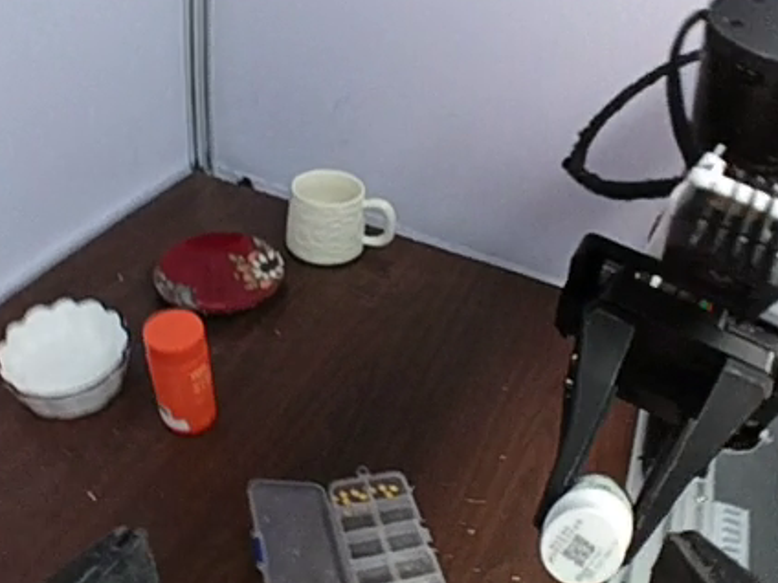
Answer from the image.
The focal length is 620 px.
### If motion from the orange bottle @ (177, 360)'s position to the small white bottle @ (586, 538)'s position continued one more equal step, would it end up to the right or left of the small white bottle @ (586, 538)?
Right.

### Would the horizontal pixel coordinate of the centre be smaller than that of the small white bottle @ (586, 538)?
Yes.

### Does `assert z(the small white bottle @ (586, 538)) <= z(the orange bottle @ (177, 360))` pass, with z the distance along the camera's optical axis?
Yes.

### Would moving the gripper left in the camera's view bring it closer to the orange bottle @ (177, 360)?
Yes.

